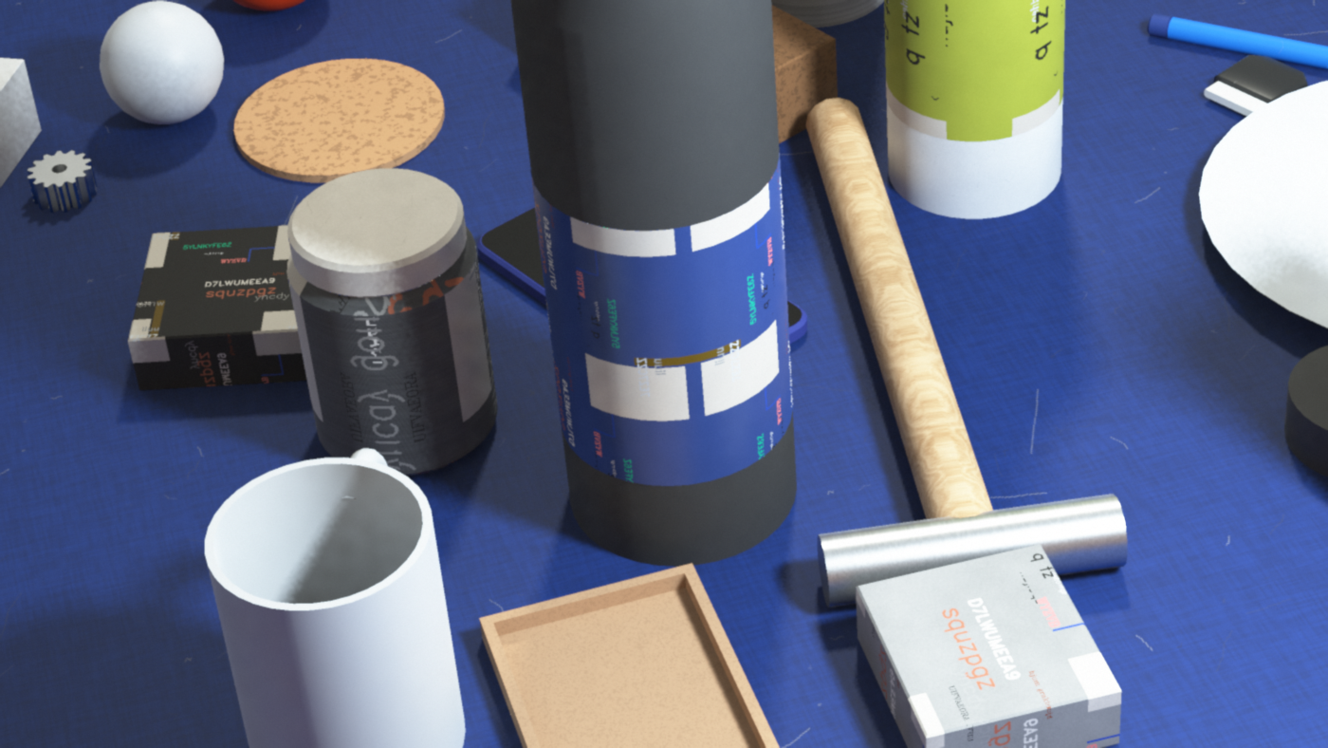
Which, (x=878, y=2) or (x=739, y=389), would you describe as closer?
(x=739, y=389)

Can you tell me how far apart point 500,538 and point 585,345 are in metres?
0.11

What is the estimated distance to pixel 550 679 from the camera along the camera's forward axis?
1.02 m

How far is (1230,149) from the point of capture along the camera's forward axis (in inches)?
48.26

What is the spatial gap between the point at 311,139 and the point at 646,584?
0.35 m

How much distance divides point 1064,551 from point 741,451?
12.3 cm

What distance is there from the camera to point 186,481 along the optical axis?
1121 mm

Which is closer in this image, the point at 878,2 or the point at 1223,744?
the point at 1223,744

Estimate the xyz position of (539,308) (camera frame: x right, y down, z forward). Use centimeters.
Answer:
(-5.3, -2.8, 119.4)

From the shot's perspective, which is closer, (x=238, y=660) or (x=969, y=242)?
(x=238, y=660)

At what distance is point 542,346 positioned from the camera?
3.849 ft

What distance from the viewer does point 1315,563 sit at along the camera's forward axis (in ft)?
3.41

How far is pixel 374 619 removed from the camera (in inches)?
36.33

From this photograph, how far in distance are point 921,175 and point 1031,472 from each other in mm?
181

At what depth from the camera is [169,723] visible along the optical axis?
1016 millimetres

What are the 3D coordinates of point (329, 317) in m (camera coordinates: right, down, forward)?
(-0.126, -0.021, 1.064)

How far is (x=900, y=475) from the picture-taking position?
109.5 cm
